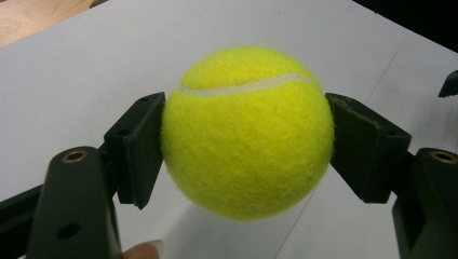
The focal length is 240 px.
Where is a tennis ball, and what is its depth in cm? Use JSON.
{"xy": [246, 133], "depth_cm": 7.5}
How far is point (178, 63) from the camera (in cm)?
23.8
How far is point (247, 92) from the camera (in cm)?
7.8
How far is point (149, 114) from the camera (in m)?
0.09
